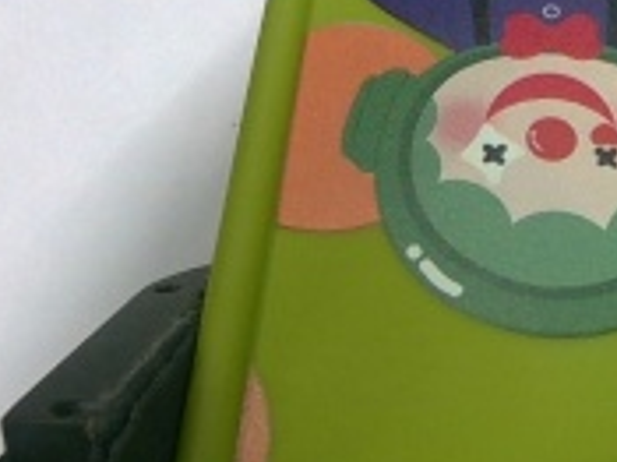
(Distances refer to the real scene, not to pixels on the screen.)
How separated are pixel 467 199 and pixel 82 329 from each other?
130 millimetres

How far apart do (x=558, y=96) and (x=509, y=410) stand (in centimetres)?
3.4

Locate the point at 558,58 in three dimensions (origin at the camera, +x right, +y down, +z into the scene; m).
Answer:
(0.027, -0.019, 0.081)

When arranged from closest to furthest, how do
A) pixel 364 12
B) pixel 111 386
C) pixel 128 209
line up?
pixel 111 386 → pixel 364 12 → pixel 128 209

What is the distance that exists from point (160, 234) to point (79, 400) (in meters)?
0.127

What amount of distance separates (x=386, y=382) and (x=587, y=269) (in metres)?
0.022

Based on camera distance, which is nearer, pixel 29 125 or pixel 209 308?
pixel 209 308

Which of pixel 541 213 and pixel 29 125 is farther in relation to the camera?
pixel 29 125

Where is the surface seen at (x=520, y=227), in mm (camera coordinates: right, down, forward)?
(21, 0, 73)

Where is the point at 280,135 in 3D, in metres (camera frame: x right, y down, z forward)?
(-0.002, -0.010, 0.081)

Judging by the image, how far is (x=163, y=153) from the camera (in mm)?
201

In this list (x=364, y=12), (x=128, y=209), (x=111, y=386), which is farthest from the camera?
(x=128, y=209)

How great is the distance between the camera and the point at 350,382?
7.0 cm

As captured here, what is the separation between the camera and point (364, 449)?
67mm

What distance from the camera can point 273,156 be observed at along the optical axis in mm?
80

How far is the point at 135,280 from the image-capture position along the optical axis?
18.8cm

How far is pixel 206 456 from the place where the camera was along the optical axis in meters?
0.069

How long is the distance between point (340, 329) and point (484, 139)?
0.025m

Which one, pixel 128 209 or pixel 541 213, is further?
pixel 128 209

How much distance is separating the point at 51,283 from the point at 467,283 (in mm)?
139

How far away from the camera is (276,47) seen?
0.086 meters

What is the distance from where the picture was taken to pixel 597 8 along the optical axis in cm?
8.3

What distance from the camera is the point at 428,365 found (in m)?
0.069
